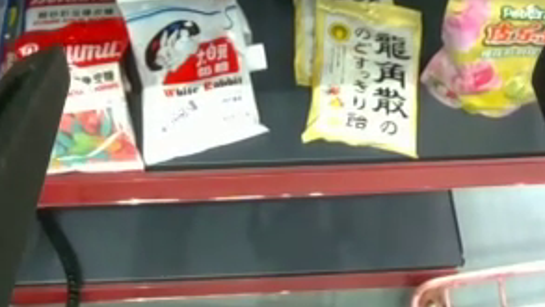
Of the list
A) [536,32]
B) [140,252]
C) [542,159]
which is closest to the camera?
[536,32]

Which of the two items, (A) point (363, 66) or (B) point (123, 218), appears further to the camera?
(B) point (123, 218)

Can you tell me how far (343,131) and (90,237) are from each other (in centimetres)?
54.7

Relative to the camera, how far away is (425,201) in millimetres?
1109

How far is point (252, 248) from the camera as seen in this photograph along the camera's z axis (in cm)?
106.3

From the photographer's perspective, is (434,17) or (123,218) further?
(123,218)

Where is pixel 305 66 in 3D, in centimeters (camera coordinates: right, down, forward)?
(4.0, -10.5, 73.5)

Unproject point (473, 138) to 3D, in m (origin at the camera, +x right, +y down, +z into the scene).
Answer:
(0.238, -0.018, 0.738)

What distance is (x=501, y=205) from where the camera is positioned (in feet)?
3.87

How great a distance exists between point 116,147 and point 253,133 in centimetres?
15.4

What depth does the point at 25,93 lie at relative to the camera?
0.338 ft

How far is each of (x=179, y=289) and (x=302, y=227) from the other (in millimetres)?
232

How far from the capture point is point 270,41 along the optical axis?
751mm

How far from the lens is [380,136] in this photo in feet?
2.31

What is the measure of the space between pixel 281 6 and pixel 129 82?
0.22 m

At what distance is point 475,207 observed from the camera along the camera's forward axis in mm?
1170

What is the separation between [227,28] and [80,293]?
1.823ft

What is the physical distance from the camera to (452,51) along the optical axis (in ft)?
2.23

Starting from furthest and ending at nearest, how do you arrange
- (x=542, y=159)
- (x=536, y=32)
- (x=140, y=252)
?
(x=140, y=252) > (x=542, y=159) > (x=536, y=32)

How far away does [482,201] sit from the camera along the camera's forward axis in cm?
117.7

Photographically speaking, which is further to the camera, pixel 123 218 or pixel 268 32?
pixel 123 218

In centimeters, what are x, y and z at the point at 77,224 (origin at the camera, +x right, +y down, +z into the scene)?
(-33.2, 12.0, 105.2)

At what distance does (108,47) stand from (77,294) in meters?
0.51
